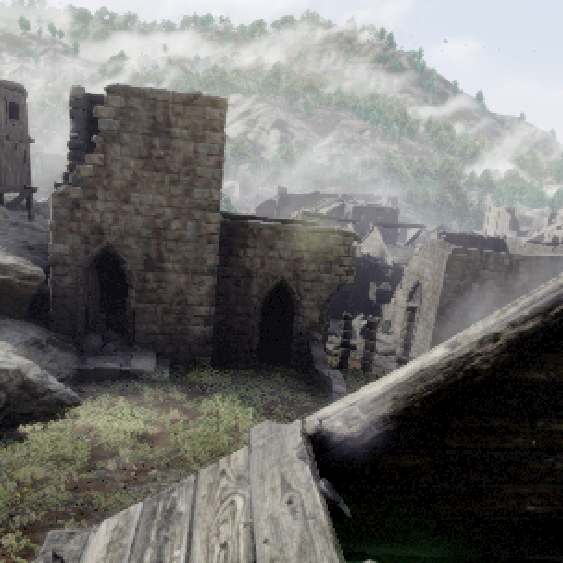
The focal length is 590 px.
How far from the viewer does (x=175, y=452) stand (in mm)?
15325

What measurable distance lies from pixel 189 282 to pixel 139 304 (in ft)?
6.84

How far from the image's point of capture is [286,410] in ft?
67.6

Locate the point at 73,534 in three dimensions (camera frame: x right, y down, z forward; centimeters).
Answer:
(-159, 197, 465)

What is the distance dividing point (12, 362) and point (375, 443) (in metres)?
15.6

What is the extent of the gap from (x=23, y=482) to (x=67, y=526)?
7.52ft

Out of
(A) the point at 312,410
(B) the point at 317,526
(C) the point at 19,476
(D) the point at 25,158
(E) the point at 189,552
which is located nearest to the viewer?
(B) the point at 317,526

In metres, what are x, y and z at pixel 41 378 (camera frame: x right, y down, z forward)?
(-6.92, 2.91, 17.88)

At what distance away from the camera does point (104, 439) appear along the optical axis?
51.5 feet

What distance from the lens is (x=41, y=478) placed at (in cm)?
1325

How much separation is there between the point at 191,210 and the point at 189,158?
191 centimetres

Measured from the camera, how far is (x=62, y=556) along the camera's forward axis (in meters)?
4.42

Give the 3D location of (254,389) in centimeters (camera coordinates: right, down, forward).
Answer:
(-90, 402, 2164)

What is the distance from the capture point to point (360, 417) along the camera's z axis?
14.6 ft

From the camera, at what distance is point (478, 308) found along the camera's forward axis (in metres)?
34.7

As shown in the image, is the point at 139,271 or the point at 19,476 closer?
the point at 19,476

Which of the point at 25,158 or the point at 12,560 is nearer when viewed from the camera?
the point at 12,560

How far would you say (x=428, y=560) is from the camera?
465 cm

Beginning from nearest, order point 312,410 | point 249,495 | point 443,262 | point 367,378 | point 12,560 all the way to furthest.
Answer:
point 249,495 → point 12,560 → point 312,410 → point 367,378 → point 443,262

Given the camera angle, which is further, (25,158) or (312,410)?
(25,158)

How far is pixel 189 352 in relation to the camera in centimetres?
2419

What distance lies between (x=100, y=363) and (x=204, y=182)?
7683mm

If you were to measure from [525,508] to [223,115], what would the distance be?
1994 centimetres
